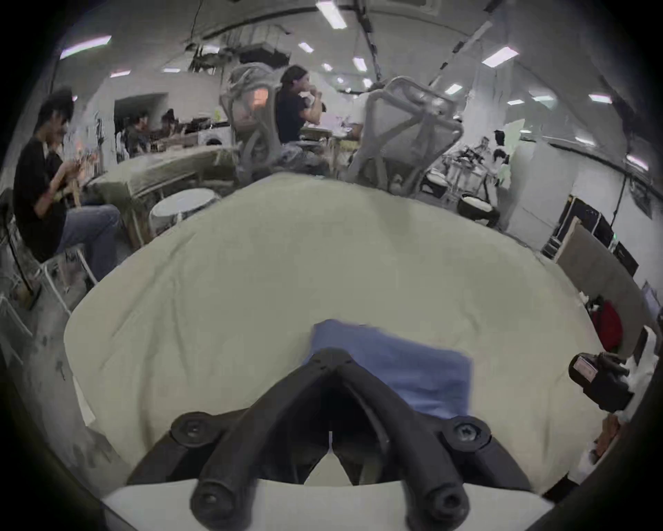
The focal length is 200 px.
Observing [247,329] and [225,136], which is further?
[225,136]

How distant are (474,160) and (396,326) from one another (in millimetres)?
3276

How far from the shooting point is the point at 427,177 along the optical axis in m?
3.081

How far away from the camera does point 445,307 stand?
34.8cm

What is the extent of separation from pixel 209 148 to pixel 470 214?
11.042 ft

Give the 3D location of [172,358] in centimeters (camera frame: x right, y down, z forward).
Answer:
(-21.5, 12.5, 18.8)

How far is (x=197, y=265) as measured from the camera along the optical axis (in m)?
0.338

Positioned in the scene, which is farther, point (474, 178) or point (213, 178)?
point (474, 178)

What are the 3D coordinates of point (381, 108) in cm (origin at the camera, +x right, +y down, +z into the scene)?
(20.7, -65.9, 63.4)

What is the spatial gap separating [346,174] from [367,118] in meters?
0.350

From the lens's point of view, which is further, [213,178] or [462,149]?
[462,149]

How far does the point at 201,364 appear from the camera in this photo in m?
0.196

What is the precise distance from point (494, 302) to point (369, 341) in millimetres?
414

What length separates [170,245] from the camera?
1.220 feet

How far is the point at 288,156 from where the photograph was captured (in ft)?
3.822

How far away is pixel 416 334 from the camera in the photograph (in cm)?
29.1

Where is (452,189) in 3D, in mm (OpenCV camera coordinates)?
(2377, -1505, 3240)

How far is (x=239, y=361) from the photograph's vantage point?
214mm

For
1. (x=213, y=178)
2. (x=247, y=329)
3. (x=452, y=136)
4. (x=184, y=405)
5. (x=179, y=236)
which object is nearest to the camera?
(x=184, y=405)

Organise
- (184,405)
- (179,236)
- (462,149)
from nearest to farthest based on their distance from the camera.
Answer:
(184,405) < (179,236) < (462,149)

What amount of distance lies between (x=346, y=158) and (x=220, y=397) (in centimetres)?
114.6

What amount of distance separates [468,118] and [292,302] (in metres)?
6.438

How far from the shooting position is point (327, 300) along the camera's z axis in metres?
0.325
